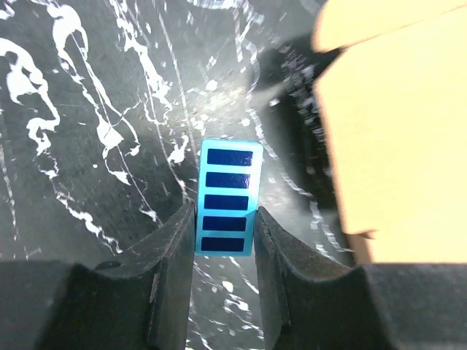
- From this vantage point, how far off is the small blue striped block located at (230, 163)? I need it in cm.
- 13.3 cm
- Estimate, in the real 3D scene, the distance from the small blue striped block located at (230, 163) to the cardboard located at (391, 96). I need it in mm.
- 126 mm
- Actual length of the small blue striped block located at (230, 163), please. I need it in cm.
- 5.5 cm
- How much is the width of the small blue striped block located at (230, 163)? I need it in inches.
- 1.1 in
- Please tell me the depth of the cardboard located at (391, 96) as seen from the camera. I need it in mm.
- 184 mm
